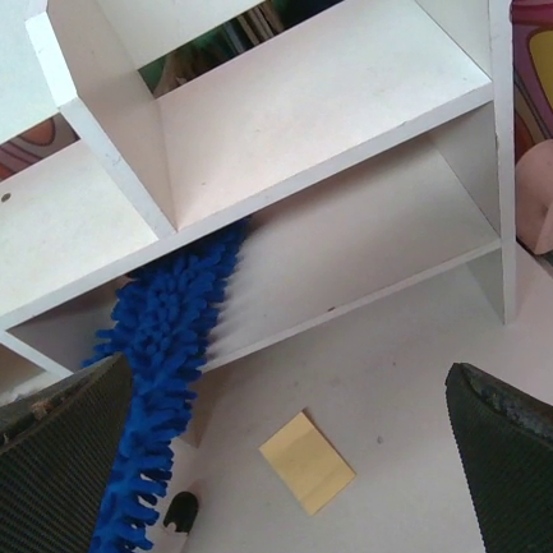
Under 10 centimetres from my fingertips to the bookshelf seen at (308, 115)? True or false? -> false
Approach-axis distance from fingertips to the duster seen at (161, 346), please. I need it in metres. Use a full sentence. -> Depth-wise, along the approach, the duster seen at (161, 346) lies in front of the fingers by 0.126 metres.
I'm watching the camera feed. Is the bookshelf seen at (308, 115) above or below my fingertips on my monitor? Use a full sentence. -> The bookshelf seen at (308, 115) appears above the fingertips in the image.
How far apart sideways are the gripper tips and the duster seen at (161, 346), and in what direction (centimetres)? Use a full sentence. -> Measured left/right from the fingertips, the duster seen at (161, 346) sits 9.3 centimetres left.
